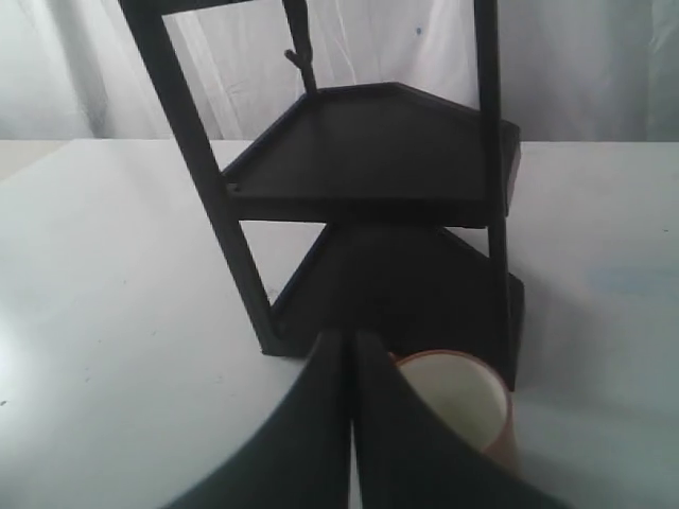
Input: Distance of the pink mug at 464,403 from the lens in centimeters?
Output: 33.8
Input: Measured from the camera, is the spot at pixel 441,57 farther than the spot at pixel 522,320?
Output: yes
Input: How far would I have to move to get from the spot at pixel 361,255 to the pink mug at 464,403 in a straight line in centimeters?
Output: 26.8
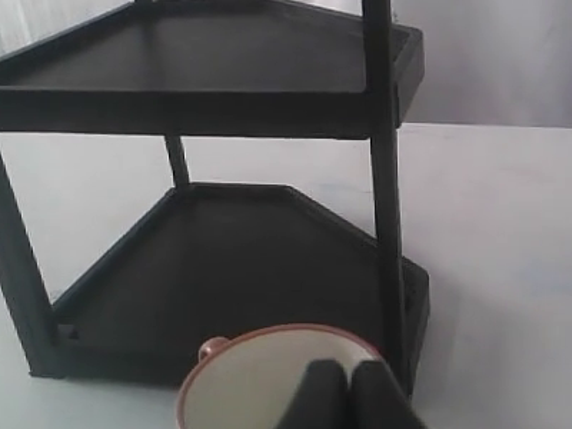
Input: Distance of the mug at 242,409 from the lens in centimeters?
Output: 29.7
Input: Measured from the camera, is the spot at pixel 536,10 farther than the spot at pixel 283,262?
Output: yes
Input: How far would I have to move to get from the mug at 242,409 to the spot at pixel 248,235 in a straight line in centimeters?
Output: 26.0
